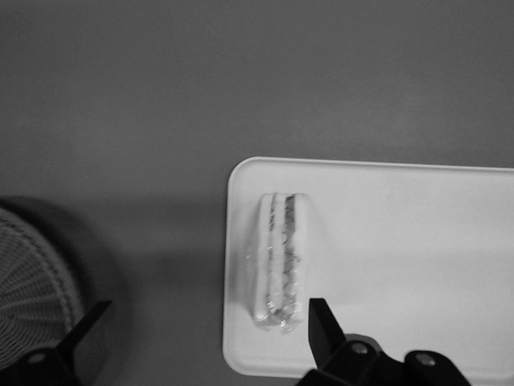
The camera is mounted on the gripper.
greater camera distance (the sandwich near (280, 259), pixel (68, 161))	pixel (68, 161)
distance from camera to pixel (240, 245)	39.9 cm
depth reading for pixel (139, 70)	38.6 cm
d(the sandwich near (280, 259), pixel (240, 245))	7.5 cm
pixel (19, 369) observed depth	9.3 cm
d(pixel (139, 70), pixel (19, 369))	35.8 cm
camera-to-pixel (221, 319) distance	41.1 cm
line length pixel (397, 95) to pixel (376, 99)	2.5 cm
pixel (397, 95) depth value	38.1 cm
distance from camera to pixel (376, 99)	38.2 cm
